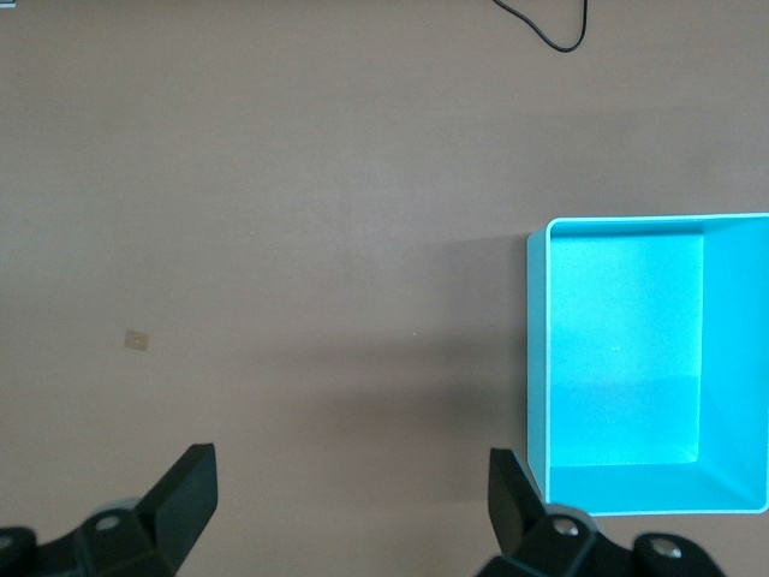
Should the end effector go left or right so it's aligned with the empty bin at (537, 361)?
right
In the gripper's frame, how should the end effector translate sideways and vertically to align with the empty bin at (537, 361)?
18.2 cm to the right; 6.0 cm down
